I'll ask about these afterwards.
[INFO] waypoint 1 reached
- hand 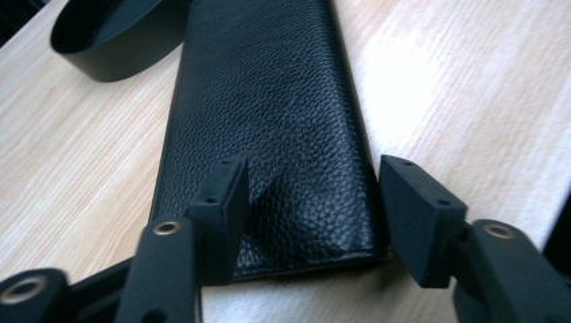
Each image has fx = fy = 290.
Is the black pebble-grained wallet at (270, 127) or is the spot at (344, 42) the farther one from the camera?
the spot at (344, 42)
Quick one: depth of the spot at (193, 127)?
5.5 inches
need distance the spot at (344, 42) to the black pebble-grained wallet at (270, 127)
2.8 inches
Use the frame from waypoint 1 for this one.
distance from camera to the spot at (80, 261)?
6.2 inches
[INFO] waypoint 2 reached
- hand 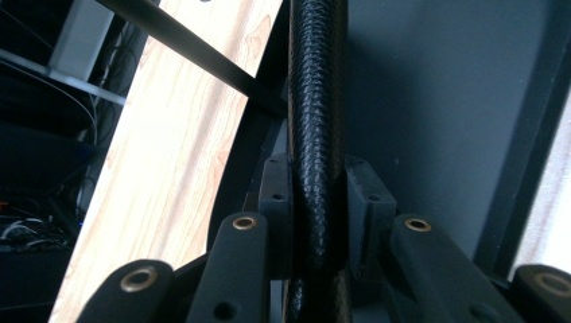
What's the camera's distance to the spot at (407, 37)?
7.1 inches
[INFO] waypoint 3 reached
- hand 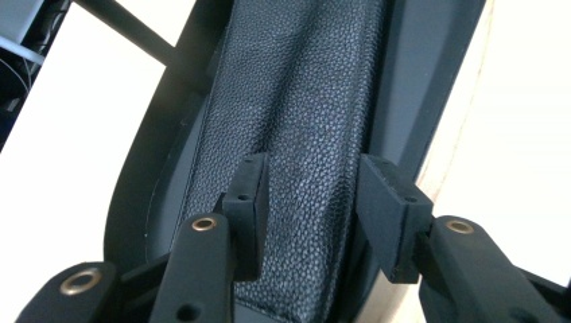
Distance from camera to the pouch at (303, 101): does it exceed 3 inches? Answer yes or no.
yes
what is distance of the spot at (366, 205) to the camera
3.7 inches
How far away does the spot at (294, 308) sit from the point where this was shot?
5.2 inches
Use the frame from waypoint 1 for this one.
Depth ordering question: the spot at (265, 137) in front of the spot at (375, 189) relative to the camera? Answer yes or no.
no
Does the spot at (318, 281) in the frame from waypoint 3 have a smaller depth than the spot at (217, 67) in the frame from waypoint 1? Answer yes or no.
yes
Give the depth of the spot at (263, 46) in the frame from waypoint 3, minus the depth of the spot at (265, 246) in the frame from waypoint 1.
3.0 inches
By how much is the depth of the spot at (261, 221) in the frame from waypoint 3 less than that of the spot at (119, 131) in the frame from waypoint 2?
9.8 inches
